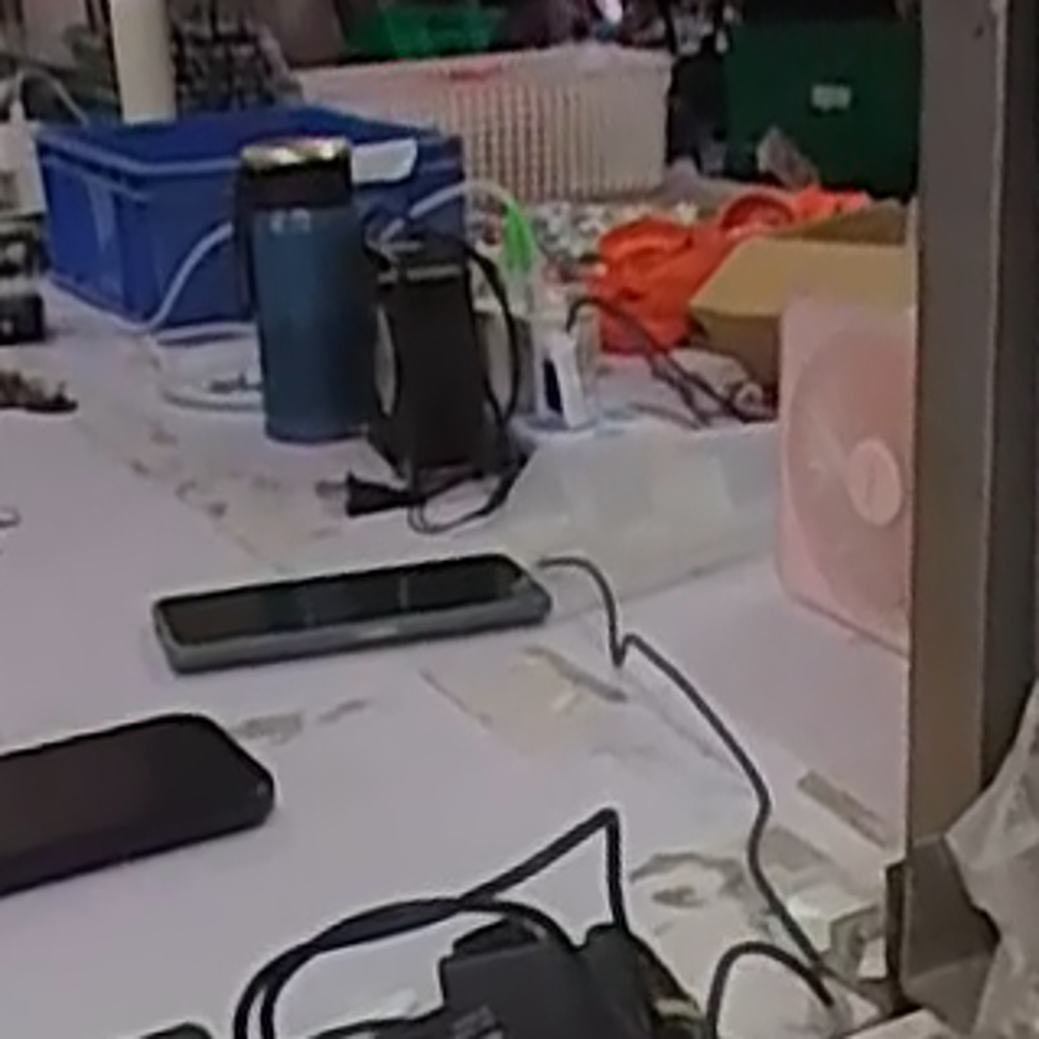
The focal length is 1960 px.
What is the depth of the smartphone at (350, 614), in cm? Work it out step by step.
Edges: (158, 638), (540, 584)
Actual size across the view ~ 16.6 cm
Size in pixels = sqrt((540 - 158)**2 + (638 - 584)**2) = 386 px
Distance = focal length * actual size / size in pixels = 1960 * 16.6 / 386 = 84.3 cm
